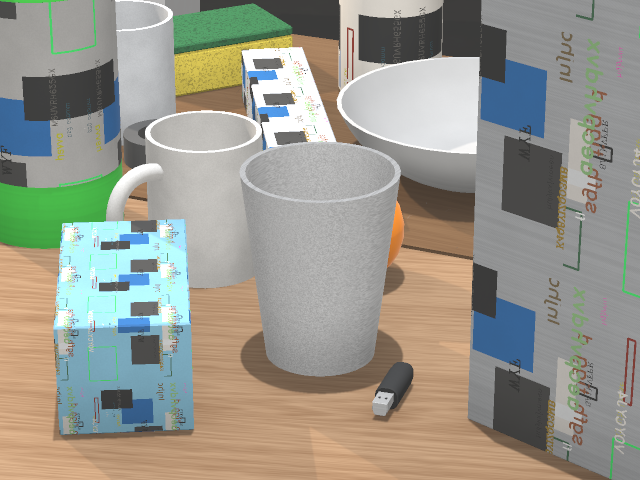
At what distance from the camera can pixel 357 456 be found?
1.016m

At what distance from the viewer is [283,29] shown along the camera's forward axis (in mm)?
1498

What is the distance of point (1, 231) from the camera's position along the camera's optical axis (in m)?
1.248

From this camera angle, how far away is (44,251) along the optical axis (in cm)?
123.9

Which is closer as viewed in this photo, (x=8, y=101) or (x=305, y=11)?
(x=8, y=101)

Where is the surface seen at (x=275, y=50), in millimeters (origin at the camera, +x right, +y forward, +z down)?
(-32, 1459, -135)

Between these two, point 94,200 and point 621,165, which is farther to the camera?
point 94,200

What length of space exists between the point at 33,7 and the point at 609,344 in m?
0.411

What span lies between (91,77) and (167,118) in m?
0.051

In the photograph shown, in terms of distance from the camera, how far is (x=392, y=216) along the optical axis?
1074 mm

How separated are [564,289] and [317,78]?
56.6 centimetres

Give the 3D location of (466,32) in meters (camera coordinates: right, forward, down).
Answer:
(0.254, 3.567, -0.360)

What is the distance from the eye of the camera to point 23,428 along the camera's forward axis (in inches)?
41.03

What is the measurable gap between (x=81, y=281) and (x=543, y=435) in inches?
9.80

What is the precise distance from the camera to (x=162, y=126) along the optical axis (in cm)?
120.6

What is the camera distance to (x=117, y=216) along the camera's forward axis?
45.59 inches

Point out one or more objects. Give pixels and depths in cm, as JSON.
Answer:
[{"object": "cup", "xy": [320, 250], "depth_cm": 105.2}, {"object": "plug", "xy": [392, 388], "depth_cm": 105.5}]
